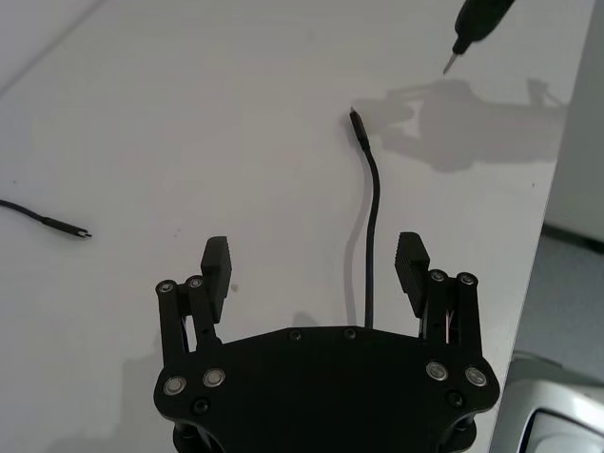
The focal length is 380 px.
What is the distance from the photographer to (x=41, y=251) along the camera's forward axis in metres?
0.26

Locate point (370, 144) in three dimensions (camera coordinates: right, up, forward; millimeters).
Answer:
(60, 72, 326)

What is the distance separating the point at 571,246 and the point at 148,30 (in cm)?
125.2

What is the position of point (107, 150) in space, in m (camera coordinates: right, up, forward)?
(-0.161, 0.063, 0.308)

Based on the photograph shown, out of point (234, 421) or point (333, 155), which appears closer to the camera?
point (234, 421)

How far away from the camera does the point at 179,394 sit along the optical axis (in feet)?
0.34

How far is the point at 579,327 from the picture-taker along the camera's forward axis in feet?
3.26

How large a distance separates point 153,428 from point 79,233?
14.4 centimetres

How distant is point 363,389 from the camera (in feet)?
0.34

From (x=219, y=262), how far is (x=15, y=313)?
17.3cm

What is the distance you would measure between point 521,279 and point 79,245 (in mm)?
316

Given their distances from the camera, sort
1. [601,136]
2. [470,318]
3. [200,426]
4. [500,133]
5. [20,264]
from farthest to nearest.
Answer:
[601,136] → [500,133] → [20,264] → [470,318] → [200,426]

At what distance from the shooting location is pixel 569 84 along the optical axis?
1.279 ft

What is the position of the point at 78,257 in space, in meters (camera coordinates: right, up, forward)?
(-0.155, -0.021, 0.257)

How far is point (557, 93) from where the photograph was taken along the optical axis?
38.0 centimetres

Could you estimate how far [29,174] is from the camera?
29.4 centimetres

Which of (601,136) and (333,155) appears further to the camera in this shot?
(601,136)

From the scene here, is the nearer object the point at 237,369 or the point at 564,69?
the point at 237,369

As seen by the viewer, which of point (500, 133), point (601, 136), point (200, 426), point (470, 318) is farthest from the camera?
point (601, 136)

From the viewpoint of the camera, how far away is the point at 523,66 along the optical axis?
40.1 centimetres

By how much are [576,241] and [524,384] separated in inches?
25.55

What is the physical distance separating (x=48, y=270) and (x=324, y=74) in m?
0.29

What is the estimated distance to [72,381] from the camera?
21.7 centimetres
